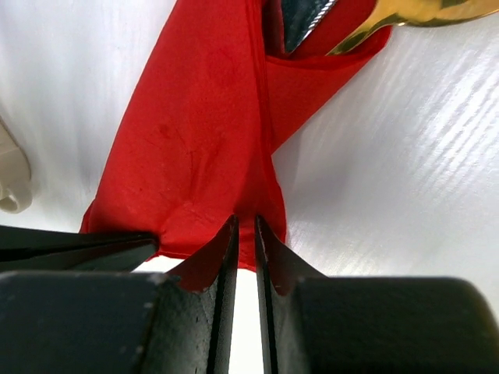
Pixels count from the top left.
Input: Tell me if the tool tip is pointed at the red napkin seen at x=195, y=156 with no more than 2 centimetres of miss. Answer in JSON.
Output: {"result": false}
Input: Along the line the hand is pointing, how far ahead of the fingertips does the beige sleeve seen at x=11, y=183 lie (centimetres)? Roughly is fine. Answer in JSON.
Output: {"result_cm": 4}
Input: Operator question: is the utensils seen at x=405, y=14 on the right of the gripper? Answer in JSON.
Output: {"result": true}
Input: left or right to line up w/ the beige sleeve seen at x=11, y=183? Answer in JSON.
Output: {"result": "left"}
